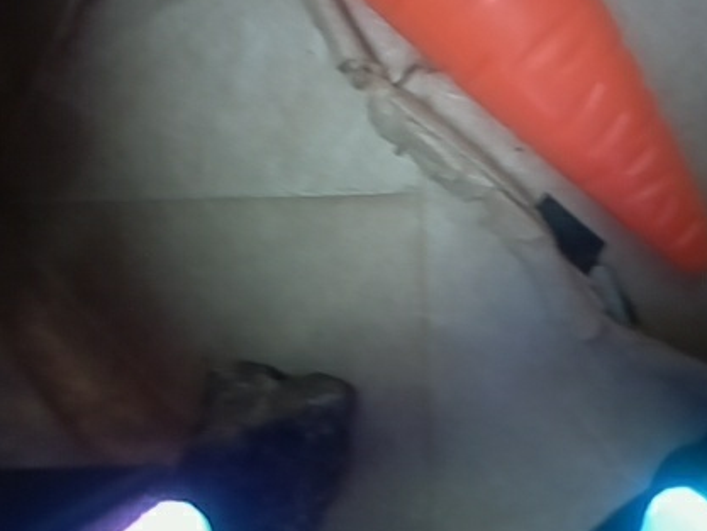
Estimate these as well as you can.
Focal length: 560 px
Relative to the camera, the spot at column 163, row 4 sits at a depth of 0.11 m.
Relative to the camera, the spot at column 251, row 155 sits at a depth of 0.11 m.
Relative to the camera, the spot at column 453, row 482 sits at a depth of 0.11 m.
